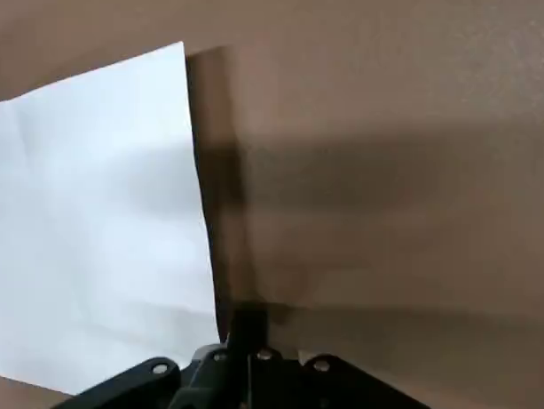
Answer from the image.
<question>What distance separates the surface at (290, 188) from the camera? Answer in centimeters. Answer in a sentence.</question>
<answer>The surface at (290, 188) has a depth from the camera of 14.0 cm.</answer>
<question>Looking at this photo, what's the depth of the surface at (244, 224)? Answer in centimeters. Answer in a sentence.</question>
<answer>The camera sees the surface at (244, 224) at a depth of 15.3 cm.</answer>
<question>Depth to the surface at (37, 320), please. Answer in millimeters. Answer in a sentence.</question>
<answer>Relative to the camera, the surface at (37, 320) sits at a depth of 244 mm.</answer>
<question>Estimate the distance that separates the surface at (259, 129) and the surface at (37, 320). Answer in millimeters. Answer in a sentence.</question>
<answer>The estimated distance from the surface at (37, 320) to the surface at (259, 129) is 224 mm.</answer>
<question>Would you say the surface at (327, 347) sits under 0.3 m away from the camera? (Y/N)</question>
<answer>Y</answer>
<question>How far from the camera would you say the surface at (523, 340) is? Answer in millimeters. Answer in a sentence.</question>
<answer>The surface at (523, 340) has a depth from the camera of 115 mm.</answer>
